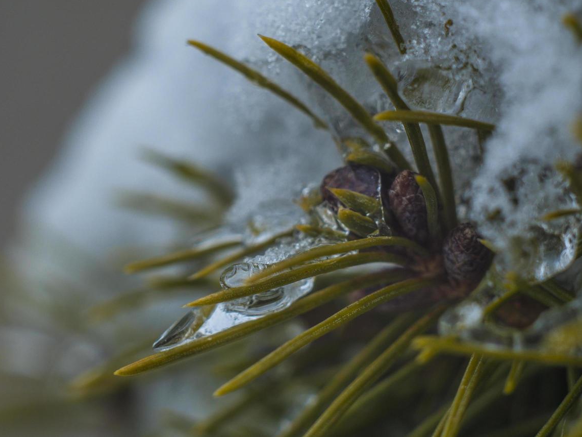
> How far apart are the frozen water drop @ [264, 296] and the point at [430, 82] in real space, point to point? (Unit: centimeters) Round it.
2 cm.
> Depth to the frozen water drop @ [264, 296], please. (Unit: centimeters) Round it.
7 cm.
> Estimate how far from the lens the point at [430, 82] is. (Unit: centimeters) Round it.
7 cm.
